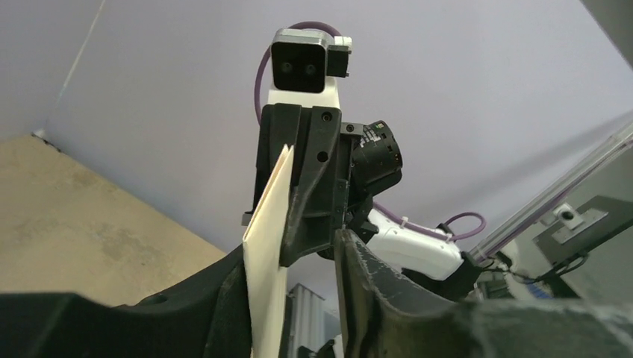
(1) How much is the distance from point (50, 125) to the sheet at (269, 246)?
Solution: Approximately 87.3 cm
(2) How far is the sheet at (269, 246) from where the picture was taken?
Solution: Approximately 13.4 cm
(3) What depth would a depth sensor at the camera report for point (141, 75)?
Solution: Approximately 69.1 cm
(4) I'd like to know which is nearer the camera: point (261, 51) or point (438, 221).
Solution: Point (261, 51)
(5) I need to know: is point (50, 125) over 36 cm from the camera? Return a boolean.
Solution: True
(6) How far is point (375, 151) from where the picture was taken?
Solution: Approximately 31.7 cm
